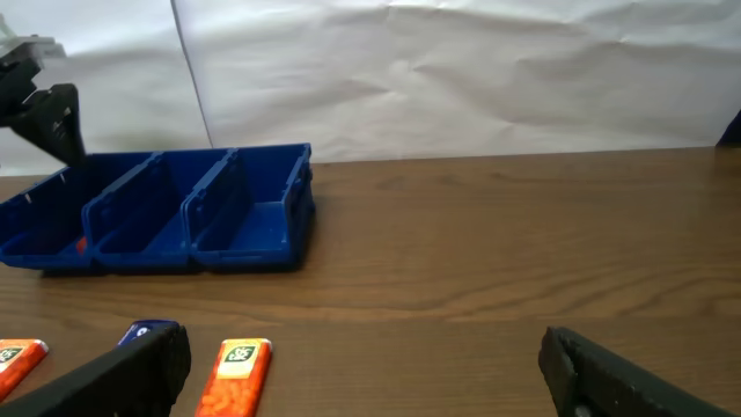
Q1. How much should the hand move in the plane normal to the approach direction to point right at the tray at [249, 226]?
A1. It's 15.0 centimeters left and 15.8 centimeters down in the gripper's frame.

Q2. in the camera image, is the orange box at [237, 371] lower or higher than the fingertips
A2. In the camera image, the orange box at [237, 371] appears lower than the fingertips.

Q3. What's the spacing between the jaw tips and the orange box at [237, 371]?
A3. Looks like 20.8 centimeters.

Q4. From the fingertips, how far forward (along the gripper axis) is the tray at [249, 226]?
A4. Something like 31.8 centimeters.

